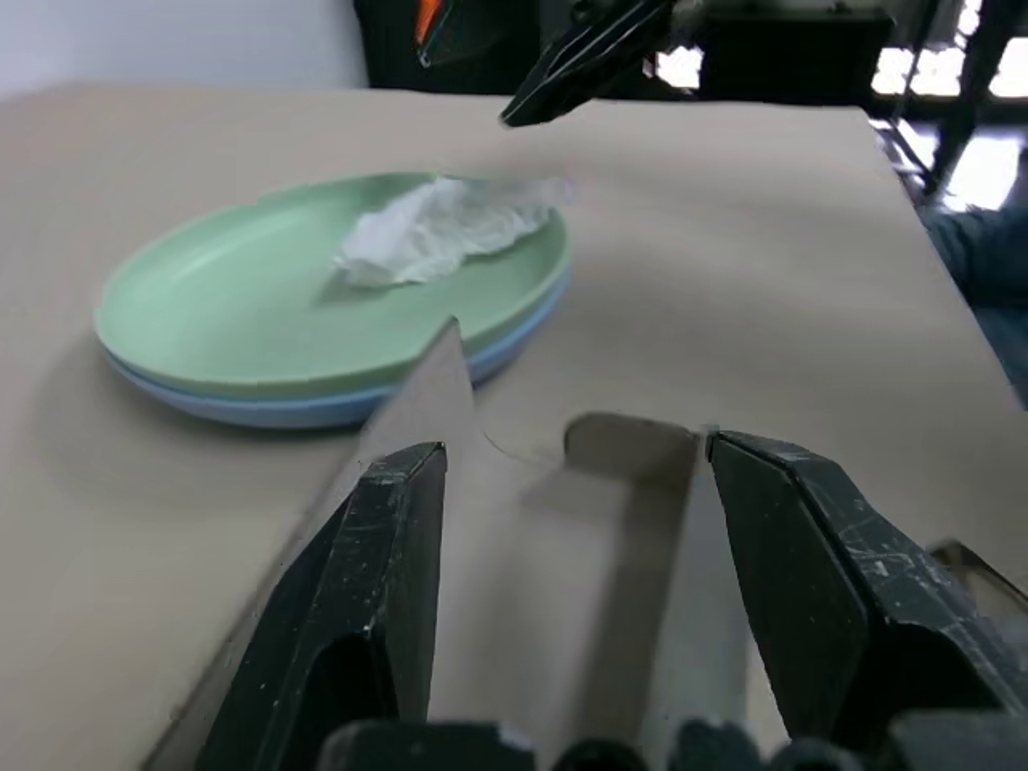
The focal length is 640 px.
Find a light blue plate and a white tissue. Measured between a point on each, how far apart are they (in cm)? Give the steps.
Light blue plate: at (347, 408), depth ≈ 21.0 cm
White tissue: at (447, 220), depth ≈ 30.9 cm
Offset in the image plane ≈ 9.1 cm
Depth offset = 30.9 − 21.0 = 9.9 cm
Total distance = √(offset in the image plane² + depth offset²) = √(9.1² + 9.9²) = 13.4 cm
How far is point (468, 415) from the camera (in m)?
0.21
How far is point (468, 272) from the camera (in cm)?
29.6
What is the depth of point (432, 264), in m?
0.30
